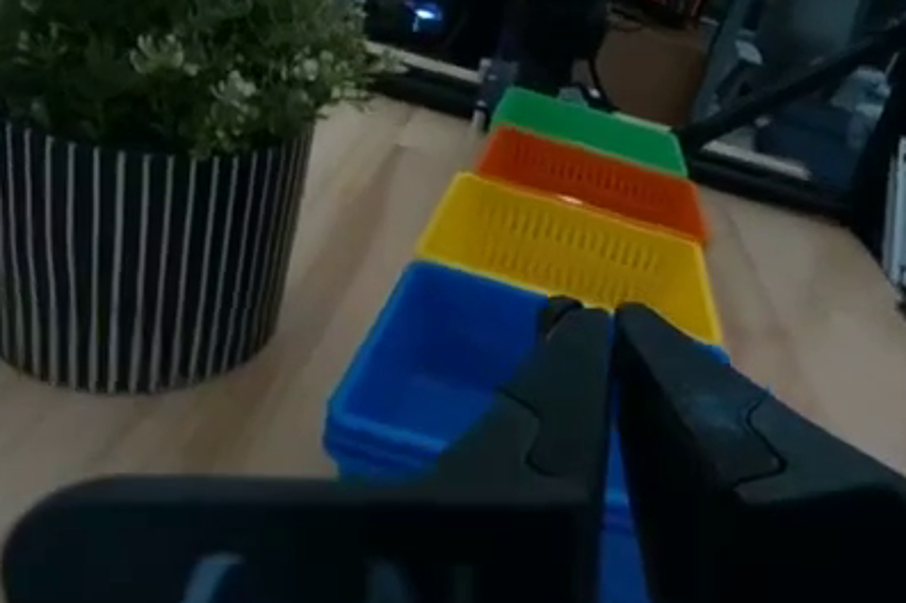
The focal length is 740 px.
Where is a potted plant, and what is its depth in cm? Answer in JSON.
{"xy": [140, 14], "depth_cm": 25.4}
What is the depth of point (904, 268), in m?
0.72
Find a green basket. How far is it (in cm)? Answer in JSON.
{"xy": [631, 142], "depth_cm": 59.3}
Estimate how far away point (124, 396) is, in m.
0.32
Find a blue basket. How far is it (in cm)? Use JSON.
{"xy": [448, 343], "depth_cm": 31.2}
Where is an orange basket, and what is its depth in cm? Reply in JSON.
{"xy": [535, 163], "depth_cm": 51.9}
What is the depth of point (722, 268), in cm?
61.9
